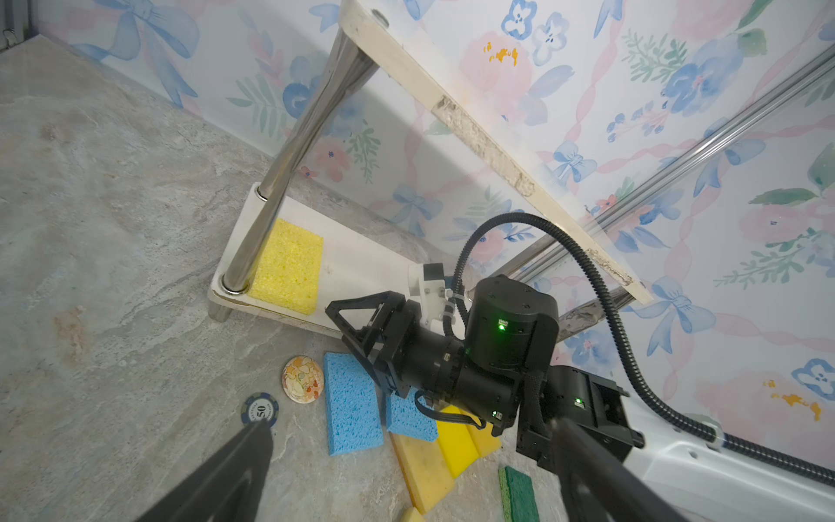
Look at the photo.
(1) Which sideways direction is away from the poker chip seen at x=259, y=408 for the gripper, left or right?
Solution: right
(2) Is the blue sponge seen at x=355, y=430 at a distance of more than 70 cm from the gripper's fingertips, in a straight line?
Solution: no
